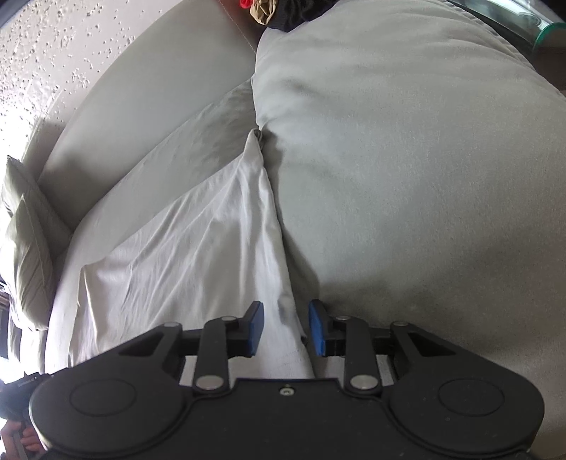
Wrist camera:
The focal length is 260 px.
How far from the camera would you say the surface at (x=69, y=193) is? In inches, please. Answer in a sentence.
The surface at (x=69, y=193) appears at a camera distance of 25 inches.
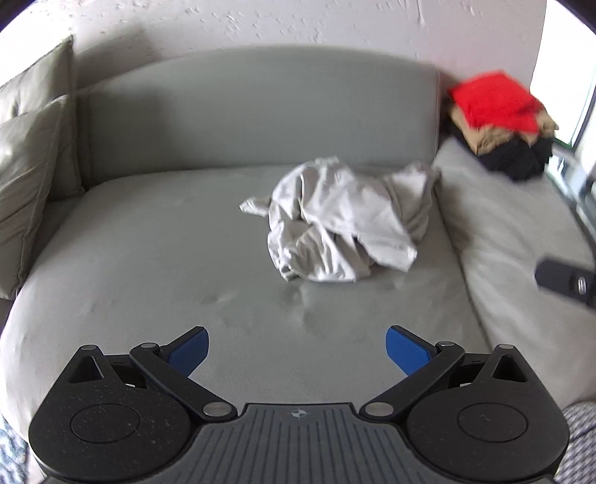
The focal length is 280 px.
How far from the camera would you say the surface at (x=216, y=315) is? In inches, please. Answer in a sentence.
The surface at (x=216, y=315) appears at a camera distance of 12 inches.
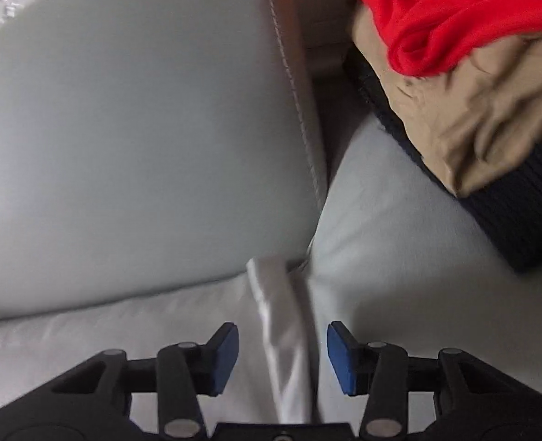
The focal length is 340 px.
How far from the camera would you say the surface at (x=536, y=149) is? In inches, please. Answer in a sentence.
The surface at (x=536, y=149) appears at a camera distance of 4 inches.
